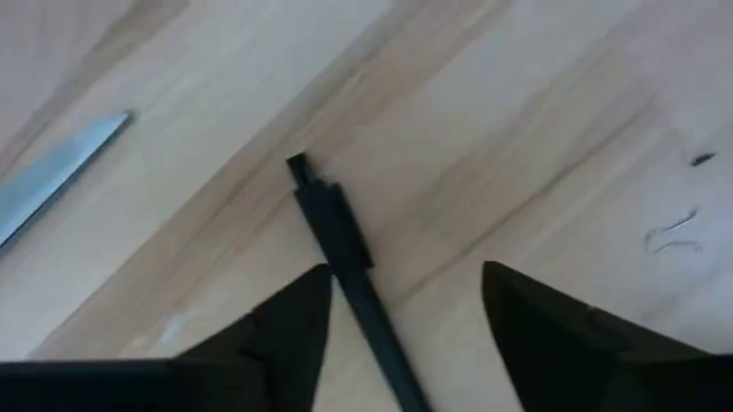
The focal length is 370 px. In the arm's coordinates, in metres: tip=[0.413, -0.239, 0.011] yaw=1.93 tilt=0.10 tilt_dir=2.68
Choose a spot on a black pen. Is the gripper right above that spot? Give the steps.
Black pen: pixel (345, 245)
Spot straight below the gripper: (397, 257)
Error right in the image ≈ -0.017 m
Error up in the image ≈ 0.005 m
Image right, in the arm's axes = (cos(yaw), sin(yaw)) = (cos(1.93), sin(1.93)) = (-0.352, 0.936)
Image up, in the arm's axes = (-sin(yaw), cos(yaw)) = (-0.936, -0.352)
Move = error right × image right + error up × image up = -0.017 × (-0.352, 0.936) + 0.005 × (-0.936, -0.352) = (0.001, -0.018) m
Goal = tip + move = (0.413, -0.239) + (0.001, -0.018) = (0.414, -0.257) m
Distance to move = √(0.001² + (-0.018)²) = 0.018 m
Lined up (within 0.02 m)? 0.018 < 0.02, so yes
